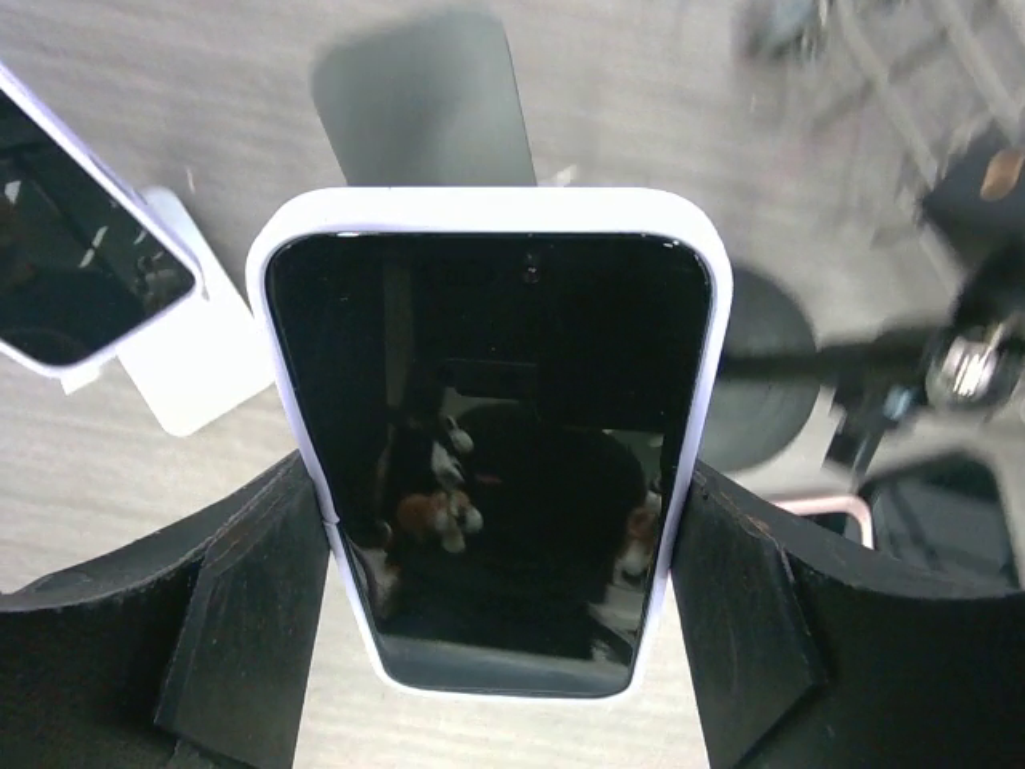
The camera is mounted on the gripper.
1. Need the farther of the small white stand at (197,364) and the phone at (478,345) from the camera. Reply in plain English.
That's the small white stand.
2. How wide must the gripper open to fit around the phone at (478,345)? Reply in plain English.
Best guess: 0.075 m.
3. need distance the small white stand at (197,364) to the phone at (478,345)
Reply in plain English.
~0.255 m
